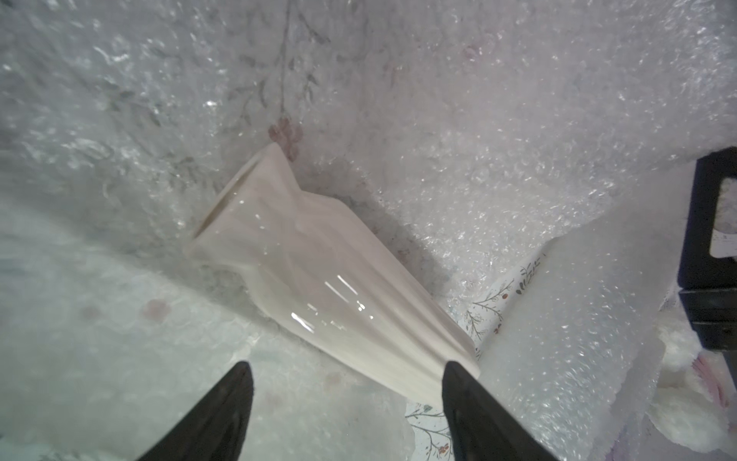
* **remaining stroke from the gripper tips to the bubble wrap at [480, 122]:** 4.7 inches.
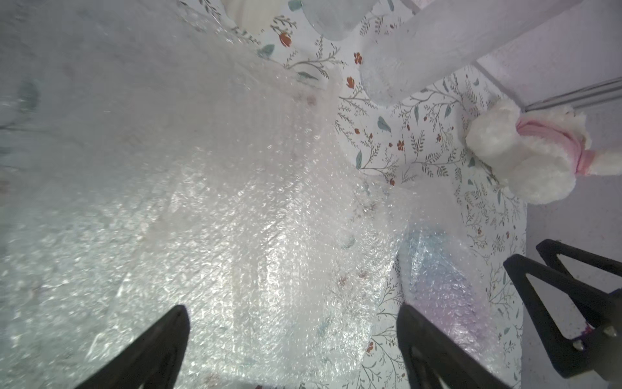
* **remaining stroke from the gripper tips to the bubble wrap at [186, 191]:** 4.8 inches.
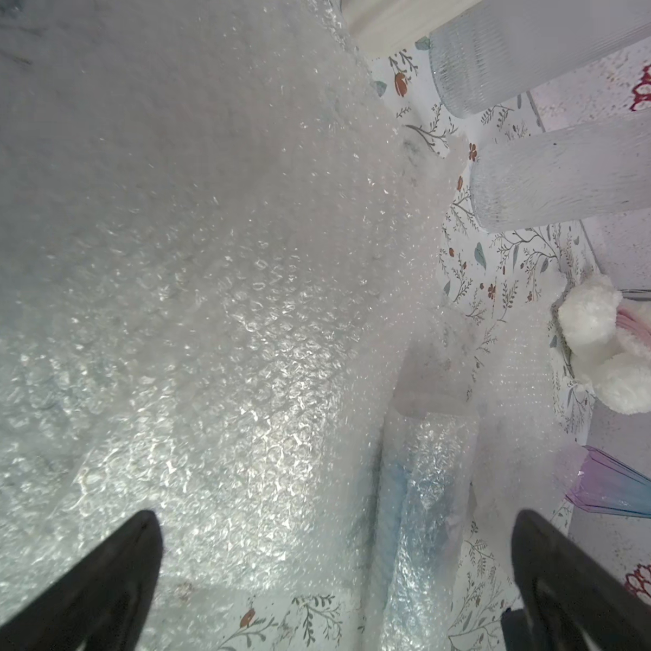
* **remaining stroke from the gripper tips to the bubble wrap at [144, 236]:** 4.3 inches.
